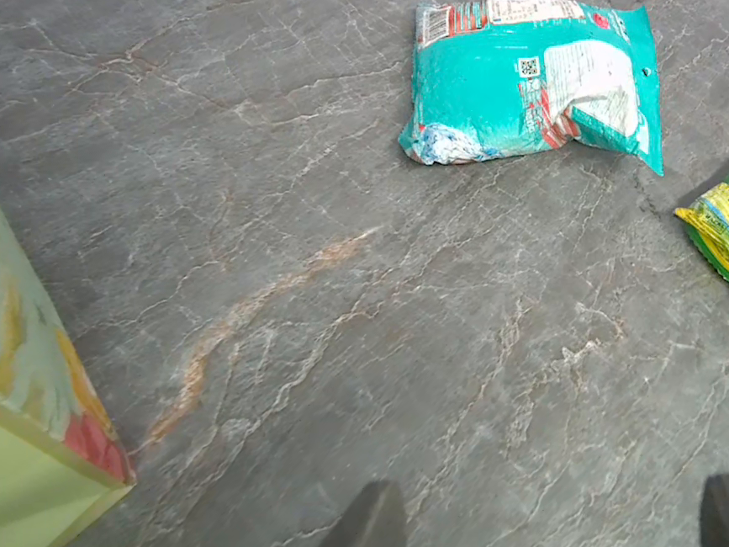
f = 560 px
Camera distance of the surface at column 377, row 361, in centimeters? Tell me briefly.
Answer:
The surface at column 377, row 361 sits 27.3 cm from the camera.
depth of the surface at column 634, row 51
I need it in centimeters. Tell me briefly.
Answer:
Along the camera's viewing axis, the surface at column 634, row 51 is 31.5 cm out.
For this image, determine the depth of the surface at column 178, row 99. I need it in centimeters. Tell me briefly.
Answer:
Measured from the camera, the surface at column 178, row 99 is 34.3 cm away.
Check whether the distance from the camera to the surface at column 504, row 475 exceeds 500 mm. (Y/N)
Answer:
N
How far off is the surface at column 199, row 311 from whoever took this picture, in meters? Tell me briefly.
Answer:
The surface at column 199, row 311 has a depth from the camera of 0.286 m.
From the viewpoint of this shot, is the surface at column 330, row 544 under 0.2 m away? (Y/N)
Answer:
Y
